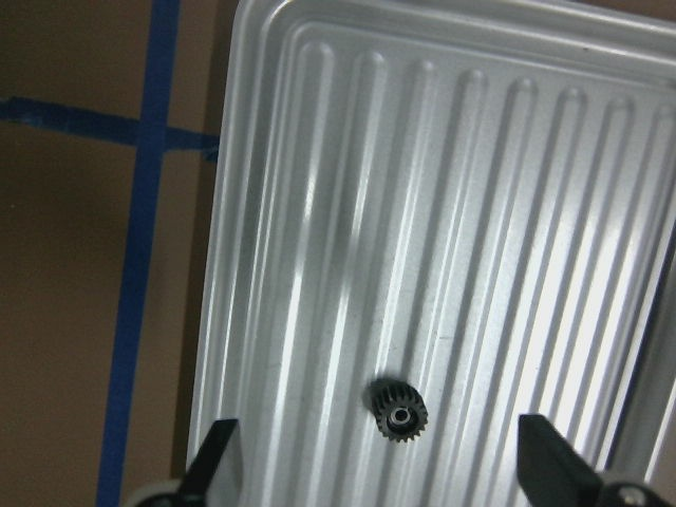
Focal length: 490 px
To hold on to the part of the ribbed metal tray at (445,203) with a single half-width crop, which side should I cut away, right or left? left
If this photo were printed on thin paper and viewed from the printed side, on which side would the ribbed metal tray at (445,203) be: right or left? right
